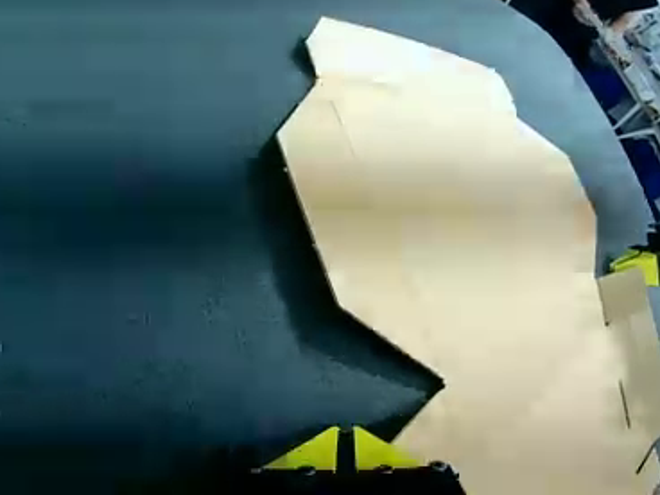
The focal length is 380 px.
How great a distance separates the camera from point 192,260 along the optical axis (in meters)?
0.11

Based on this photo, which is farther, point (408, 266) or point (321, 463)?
point (408, 266)

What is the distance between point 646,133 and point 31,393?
450.8cm

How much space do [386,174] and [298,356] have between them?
8.3 centimetres

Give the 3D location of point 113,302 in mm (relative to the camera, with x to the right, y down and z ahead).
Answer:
(-59, 13, 91)

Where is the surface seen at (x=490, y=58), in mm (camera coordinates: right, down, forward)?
(141, -176, 292)

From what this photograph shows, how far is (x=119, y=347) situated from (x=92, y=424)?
0.02m

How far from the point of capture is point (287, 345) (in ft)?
0.36

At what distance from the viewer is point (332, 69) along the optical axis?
0.16 meters

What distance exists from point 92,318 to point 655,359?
16.68 inches

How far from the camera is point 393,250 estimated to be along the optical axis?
140 mm

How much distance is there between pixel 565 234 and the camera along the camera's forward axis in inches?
8.91

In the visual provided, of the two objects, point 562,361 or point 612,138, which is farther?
point 612,138

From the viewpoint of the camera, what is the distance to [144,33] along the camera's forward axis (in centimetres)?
12.8

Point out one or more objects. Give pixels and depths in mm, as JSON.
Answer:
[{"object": "cardboard", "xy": [486, 248], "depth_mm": 171}]

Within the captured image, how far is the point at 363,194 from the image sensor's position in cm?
14.2

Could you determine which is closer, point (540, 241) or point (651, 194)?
point (540, 241)

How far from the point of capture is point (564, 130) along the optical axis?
12.87 inches
